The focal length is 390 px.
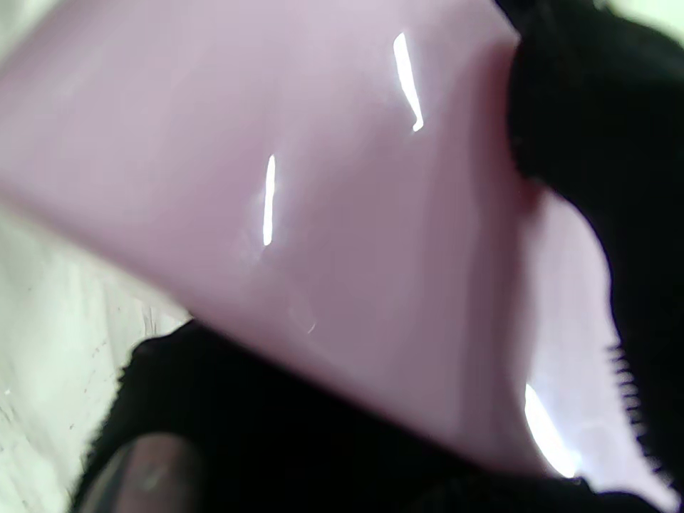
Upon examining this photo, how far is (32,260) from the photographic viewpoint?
23.2cm

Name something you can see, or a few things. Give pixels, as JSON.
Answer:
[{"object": "pink box", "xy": [296, 235]}]

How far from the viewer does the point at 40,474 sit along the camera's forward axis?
1.056ft

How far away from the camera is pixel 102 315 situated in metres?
0.327

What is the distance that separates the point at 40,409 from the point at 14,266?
0.135m

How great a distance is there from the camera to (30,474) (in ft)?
1.014

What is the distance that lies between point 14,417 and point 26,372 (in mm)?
34

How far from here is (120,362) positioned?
0.389m

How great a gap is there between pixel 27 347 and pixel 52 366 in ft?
0.129

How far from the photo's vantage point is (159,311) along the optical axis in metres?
0.435

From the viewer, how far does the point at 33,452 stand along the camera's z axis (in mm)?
300

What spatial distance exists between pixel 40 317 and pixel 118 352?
0.441 ft

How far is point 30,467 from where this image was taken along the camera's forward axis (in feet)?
0.994

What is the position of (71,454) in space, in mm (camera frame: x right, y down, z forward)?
(-249, 183, 361)

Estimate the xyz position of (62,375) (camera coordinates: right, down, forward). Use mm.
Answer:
(-215, 92, 302)
